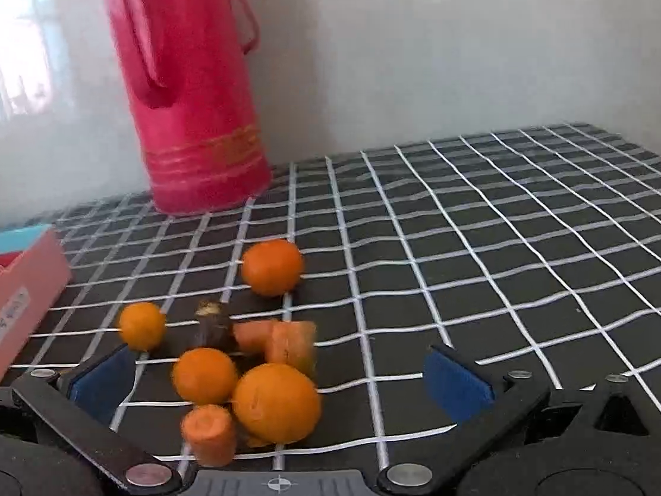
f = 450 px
Q1. Tell me if the orange fruit seen at <271, 267> would slide into a 1.8 cm opening without touching the sides. Answer yes or no.
A1. no

